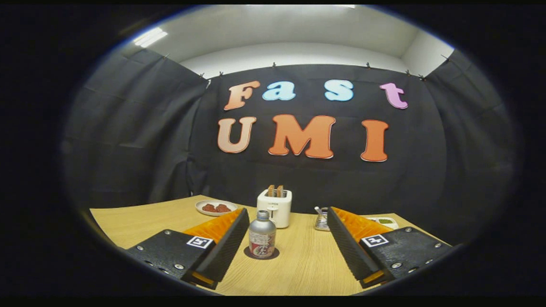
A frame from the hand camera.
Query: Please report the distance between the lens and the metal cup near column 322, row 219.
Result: about 52.9 cm
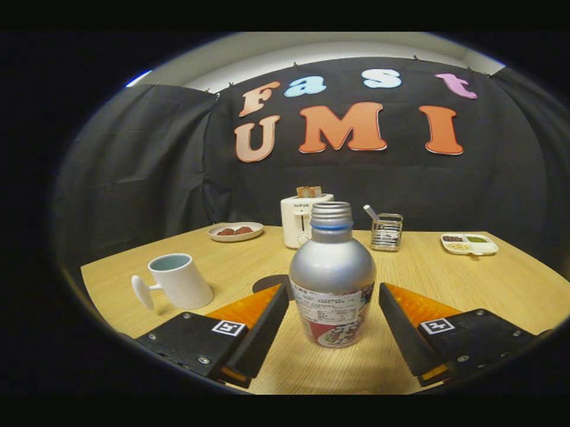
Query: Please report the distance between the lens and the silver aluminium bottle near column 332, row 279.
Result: about 12.0 cm
